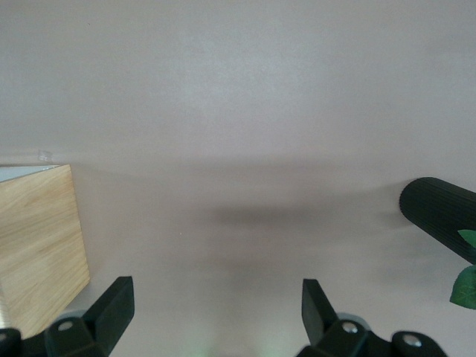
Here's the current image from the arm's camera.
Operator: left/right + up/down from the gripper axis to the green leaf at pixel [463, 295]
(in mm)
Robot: Right: 268 mm; down: 91 mm.
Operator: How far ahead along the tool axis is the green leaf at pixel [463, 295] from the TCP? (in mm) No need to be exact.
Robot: 150 mm.
